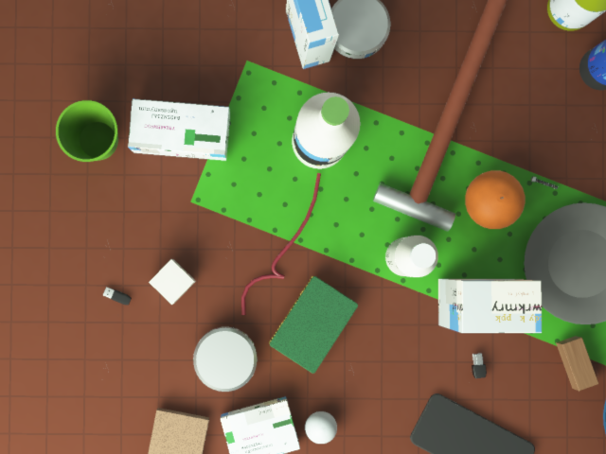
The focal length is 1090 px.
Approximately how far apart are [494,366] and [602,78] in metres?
0.41

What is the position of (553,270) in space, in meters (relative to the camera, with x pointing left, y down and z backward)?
(-0.342, 0.060, -1.508)

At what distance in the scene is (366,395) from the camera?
4.908ft

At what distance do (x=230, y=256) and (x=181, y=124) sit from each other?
197mm

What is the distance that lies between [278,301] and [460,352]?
258mm

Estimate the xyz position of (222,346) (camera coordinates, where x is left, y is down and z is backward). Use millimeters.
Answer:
(107, 160, -1455)

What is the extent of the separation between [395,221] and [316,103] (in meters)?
0.28

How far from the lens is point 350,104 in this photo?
1.31m

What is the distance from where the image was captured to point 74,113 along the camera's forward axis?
1.41 m

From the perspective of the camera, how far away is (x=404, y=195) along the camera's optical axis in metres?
1.48

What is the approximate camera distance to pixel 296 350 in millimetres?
1463

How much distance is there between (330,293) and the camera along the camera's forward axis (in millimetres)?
1468

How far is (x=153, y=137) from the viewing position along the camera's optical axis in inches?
56.07

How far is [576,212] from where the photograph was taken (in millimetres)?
1502

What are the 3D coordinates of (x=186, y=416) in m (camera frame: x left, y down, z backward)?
(0.157, 0.255, -1.463)

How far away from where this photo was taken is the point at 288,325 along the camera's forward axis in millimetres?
1464
